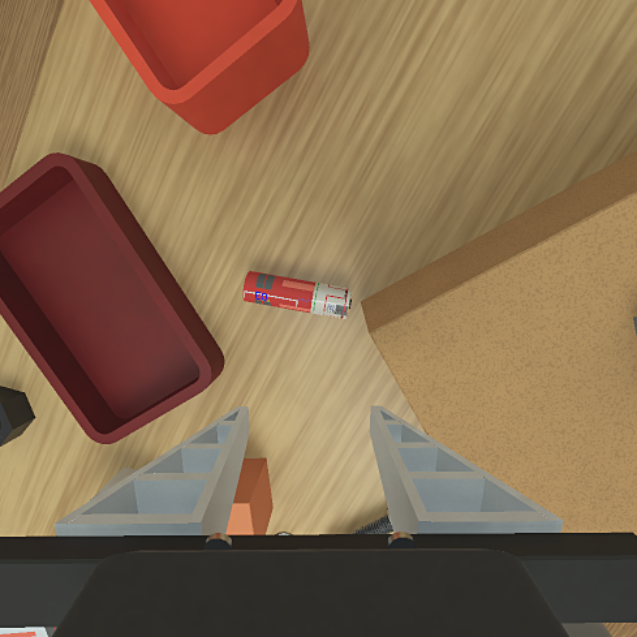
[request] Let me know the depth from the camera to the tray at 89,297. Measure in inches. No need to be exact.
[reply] 10 inches.
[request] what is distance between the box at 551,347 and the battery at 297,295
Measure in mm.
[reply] 138 millimeters.
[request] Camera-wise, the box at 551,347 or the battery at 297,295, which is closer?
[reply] The box.
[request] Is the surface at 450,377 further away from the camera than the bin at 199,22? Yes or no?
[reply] No.
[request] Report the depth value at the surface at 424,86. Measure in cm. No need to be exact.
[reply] 22 centimeters.
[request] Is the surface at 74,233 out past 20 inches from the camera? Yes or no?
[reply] No.
